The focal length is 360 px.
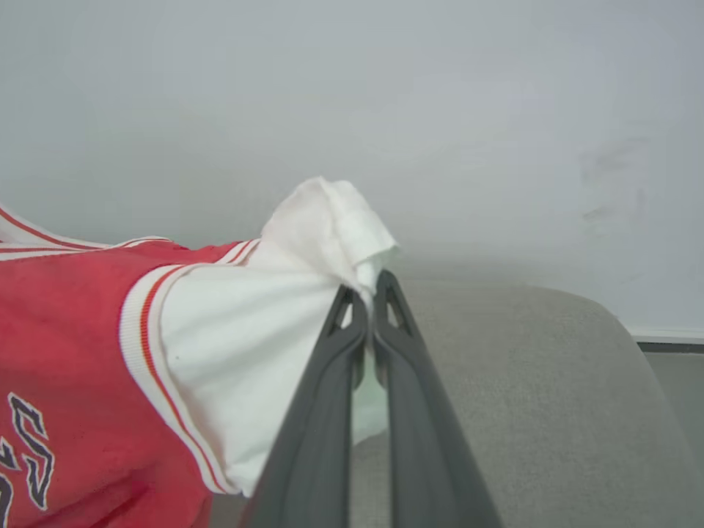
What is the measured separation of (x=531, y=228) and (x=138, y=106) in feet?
2.028

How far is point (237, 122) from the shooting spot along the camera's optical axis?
49.5 cm

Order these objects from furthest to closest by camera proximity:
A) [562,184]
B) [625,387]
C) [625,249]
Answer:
[625,249] → [562,184] → [625,387]

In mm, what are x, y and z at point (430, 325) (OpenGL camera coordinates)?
(90, -69, -408)

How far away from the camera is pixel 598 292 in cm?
67.8

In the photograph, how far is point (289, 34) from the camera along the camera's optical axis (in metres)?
0.414

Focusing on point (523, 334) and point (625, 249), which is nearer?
point (523, 334)

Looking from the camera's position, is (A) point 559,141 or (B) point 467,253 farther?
(B) point 467,253

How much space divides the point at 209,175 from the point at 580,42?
1.723 feet

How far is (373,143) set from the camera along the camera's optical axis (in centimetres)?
50.1

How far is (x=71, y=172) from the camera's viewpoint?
0.572m

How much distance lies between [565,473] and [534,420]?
48 millimetres

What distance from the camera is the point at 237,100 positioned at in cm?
47.4

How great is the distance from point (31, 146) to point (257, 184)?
349mm

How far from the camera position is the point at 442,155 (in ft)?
1.661

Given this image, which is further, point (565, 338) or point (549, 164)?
point (549, 164)

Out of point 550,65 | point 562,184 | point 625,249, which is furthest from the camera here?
point 625,249

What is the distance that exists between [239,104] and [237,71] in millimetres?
42

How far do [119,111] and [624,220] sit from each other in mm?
781

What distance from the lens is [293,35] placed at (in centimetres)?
41.5

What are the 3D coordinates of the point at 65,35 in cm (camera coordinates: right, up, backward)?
(-35.4, 28.2, -43.1)

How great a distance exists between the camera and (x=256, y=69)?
44.5cm

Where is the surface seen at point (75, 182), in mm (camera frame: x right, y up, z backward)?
(-451, 133, -586)
